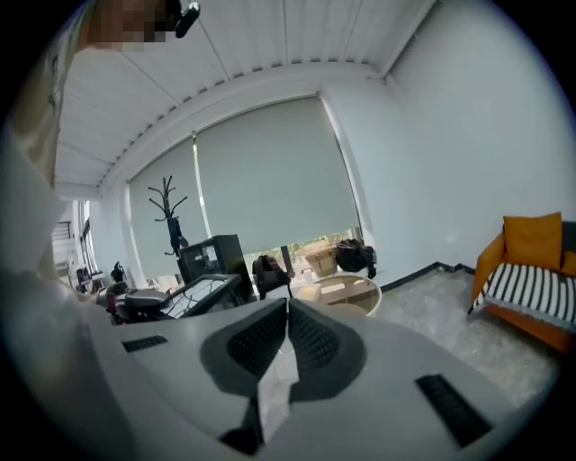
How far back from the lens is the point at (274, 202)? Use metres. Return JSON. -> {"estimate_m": 1.45}
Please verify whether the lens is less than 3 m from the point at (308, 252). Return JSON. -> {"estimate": true}
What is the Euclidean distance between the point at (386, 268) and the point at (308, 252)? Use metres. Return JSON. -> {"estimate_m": 0.96}
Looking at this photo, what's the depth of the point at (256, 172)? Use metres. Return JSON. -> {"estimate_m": 1.44}
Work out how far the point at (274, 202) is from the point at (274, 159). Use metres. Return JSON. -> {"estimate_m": 0.49}
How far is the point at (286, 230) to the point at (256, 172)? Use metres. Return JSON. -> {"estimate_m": 0.74}
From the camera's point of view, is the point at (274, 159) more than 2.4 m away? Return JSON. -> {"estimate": false}
